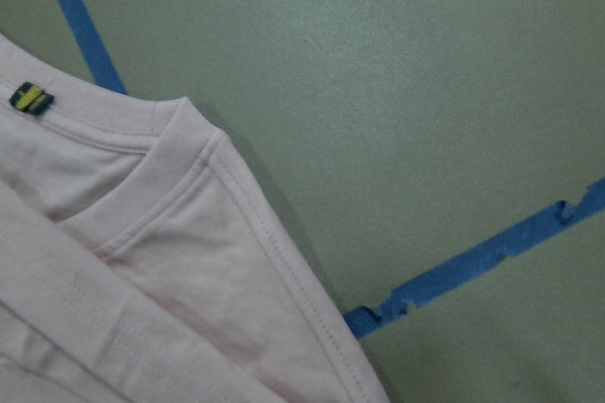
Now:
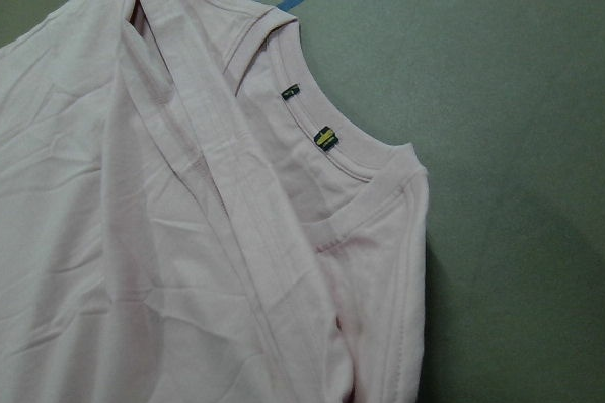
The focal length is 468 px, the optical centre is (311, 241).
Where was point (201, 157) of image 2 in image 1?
out of view
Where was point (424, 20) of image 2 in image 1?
out of view
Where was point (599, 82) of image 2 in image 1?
out of view
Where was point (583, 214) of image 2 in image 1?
out of view
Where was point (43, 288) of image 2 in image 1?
out of view
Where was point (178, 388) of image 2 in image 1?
out of view
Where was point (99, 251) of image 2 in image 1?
out of view
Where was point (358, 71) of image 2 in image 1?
out of view
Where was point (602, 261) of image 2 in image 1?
out of view
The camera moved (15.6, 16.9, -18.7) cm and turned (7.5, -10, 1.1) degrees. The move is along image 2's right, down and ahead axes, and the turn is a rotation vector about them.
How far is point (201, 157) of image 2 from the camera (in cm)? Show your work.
Same point in image 1: out of view, so can't triangulate
Estimated depth ≈ 30.6 cm
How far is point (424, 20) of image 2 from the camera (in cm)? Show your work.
Same point in image 1: out of view, so can't triangulate
Estimated depth ≈ 30.0 cm
